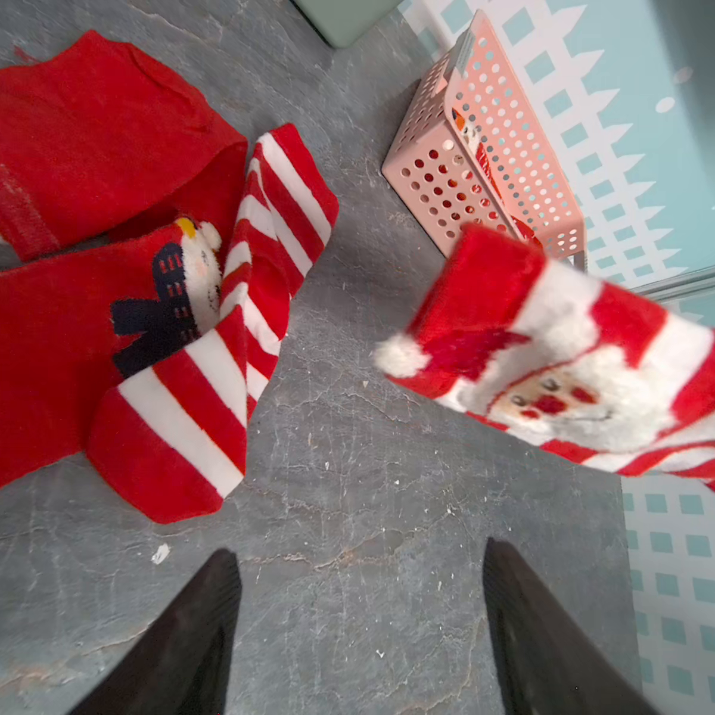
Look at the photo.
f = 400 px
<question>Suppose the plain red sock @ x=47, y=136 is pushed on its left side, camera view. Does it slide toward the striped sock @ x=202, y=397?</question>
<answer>Yes.</answer>
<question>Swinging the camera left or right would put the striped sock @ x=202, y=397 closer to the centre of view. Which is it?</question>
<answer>Left.</answer>
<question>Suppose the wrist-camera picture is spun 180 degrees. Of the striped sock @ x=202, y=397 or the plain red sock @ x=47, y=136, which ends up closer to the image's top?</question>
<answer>The striped sock.</answer>
